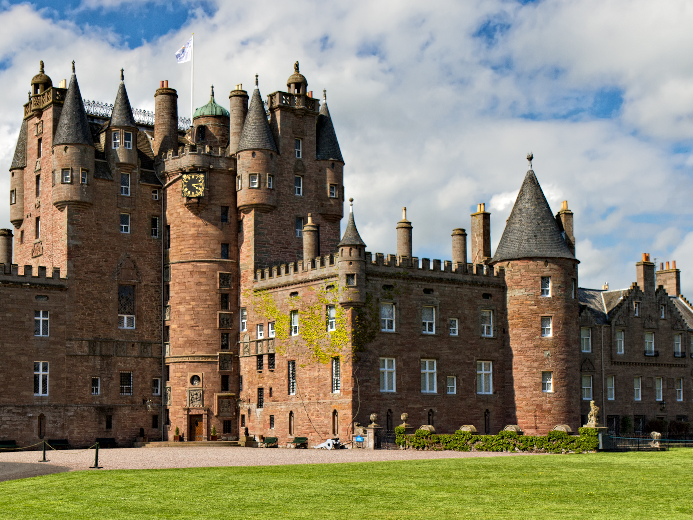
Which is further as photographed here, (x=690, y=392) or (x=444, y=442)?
(x=690, y=392)

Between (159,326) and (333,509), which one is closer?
(333,509)

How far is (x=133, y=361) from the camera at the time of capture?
59824mm

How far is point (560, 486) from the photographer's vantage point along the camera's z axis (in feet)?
88.2

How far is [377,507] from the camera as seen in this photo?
22.0 meters

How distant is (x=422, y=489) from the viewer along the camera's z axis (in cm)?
2570

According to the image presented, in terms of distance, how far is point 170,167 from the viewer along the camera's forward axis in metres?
60.8

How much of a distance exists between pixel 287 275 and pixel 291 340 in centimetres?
369

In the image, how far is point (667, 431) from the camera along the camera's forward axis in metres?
65.5

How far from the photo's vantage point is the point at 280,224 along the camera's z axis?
60.1m

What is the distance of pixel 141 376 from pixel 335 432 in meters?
14.1

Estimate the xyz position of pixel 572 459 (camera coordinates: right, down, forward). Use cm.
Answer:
(857, 756, 3892)

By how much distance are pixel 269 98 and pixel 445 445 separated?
2524 cm

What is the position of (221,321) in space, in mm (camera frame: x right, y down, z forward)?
(-7437, 3634, 59741)

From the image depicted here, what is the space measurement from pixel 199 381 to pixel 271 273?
779 cm

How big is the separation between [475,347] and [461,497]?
110ft

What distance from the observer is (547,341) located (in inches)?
2222

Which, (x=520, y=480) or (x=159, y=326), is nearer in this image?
(x=520, y=480)

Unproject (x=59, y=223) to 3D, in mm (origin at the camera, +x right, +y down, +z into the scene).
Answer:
(-16831, -2148, 58523)

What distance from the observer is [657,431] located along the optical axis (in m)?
59.0

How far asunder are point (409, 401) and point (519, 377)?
695 centimetres

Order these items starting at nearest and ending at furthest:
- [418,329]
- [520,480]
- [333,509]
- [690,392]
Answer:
[333,509]
[520,480]
[418,329]
[690,392]

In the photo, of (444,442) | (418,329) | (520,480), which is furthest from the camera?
(418,329)
